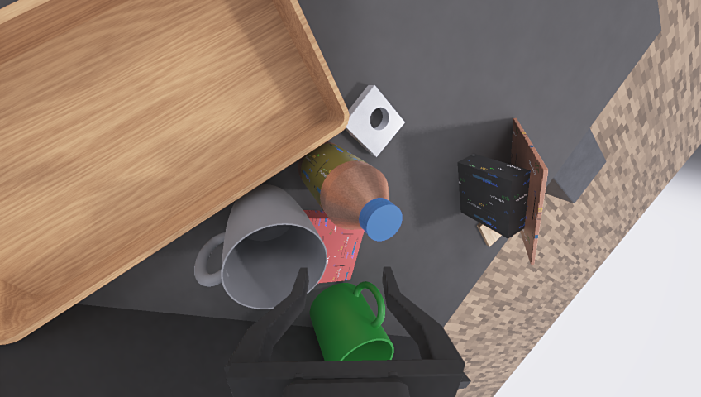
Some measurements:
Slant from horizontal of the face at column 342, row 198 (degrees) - 59 degrees
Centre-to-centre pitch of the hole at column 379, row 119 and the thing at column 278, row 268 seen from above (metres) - 0.177 m
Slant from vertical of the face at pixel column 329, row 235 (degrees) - 90 degrees
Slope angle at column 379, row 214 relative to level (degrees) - 1 degree
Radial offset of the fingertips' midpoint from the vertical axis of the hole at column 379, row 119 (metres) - 0.128 m
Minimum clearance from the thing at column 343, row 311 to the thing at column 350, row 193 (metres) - 0.147 m
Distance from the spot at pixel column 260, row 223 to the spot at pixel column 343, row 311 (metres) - 0.216 m
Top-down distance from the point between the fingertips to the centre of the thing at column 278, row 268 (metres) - 0.050 m
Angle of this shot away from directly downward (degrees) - 34 degrees
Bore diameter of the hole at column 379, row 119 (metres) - 0.026 m
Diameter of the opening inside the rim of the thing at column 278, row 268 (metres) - 0.084 m
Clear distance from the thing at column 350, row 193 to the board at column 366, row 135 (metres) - 0.021 m
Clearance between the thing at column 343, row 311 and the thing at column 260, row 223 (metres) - 0.123 m
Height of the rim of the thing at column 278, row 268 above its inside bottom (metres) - 0.102 m
